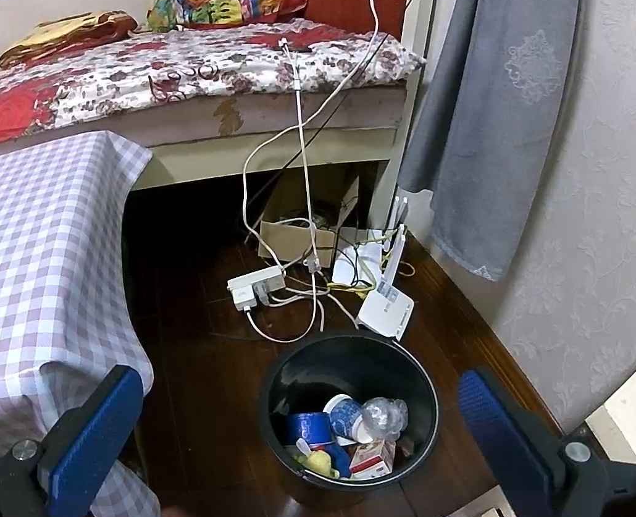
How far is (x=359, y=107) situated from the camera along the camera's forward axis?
815 millimetres

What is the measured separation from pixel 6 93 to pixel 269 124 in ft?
2.074

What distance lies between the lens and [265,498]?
547 mm

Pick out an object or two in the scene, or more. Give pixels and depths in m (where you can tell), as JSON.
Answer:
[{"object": "blue-patterned paper cup", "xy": [346, 414], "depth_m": 0.573}, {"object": "white router", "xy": [385, 306], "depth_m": 0.864}, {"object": "crumpled clear bottle", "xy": [385, 414]}, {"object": "power strip", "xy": [255, 288], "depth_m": 0.864}, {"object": "black trash bin", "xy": [351, 470], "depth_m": 0.486}]

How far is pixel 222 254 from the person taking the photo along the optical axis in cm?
100.0

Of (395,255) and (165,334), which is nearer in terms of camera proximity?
(165,334)

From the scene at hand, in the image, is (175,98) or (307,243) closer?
(175,98)

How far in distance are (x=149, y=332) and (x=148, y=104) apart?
0.488m

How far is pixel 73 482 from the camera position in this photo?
59 mm

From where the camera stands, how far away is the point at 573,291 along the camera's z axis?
568 mm

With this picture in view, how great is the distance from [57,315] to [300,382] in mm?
380

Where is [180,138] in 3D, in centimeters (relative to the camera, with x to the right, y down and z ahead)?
(-27.7, -24.5, 70.6)

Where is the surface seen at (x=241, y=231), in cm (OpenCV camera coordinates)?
(-22.1, -7.9, 108.4)

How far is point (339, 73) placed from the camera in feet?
2.393

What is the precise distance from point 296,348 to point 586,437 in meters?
0.382

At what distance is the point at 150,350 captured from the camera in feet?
2.445

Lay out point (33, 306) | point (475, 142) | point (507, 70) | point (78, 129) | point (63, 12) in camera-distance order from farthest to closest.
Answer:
point (63, 12), point (78, 129), point (475, 142), point (507, 70), point (33, 306)

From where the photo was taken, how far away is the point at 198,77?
2.106 ft
